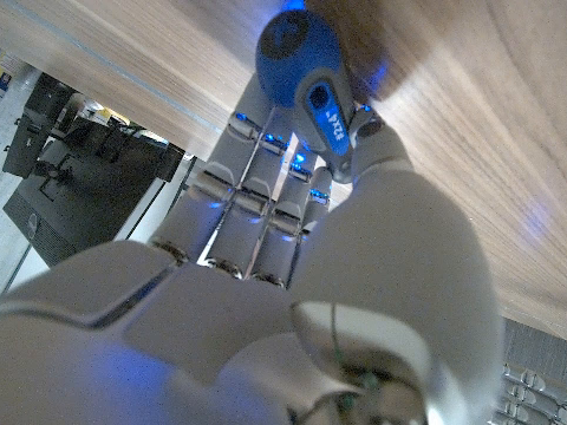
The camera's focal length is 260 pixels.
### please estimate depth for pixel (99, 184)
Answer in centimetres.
64.5 cm

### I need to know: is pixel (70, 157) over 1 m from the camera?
no

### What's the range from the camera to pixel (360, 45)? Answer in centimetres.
9.6 cm

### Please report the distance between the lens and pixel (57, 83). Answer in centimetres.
44.6 cm

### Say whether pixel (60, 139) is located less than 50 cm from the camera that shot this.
no

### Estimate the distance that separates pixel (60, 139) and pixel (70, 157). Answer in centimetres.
4.8 cm

